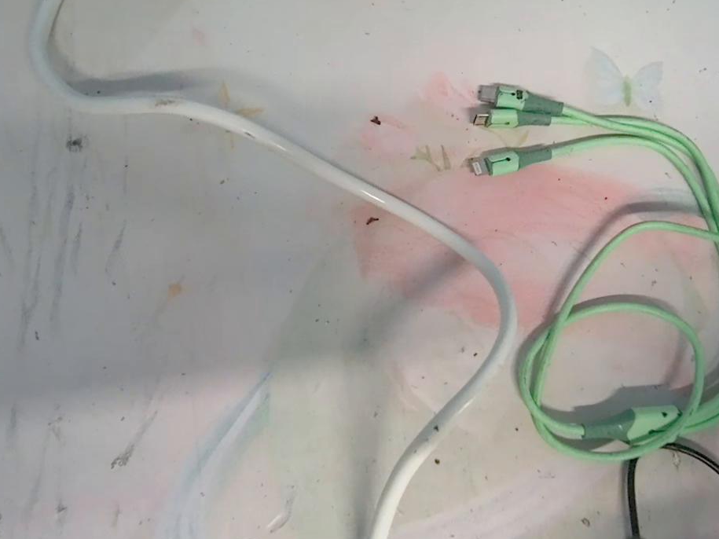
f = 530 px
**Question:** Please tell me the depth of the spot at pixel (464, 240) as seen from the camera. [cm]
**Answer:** Depth: 22.1 centimetres.

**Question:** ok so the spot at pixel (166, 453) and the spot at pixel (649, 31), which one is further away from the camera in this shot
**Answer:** The spot at pixel (649, 31) is farther.

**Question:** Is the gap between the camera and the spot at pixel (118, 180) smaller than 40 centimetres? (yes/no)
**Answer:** Yes

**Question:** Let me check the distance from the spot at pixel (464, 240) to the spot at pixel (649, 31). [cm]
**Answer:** Just about 16.1 centimetres.

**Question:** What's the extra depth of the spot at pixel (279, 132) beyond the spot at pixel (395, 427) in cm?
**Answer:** 3.3 centimetres more distance.

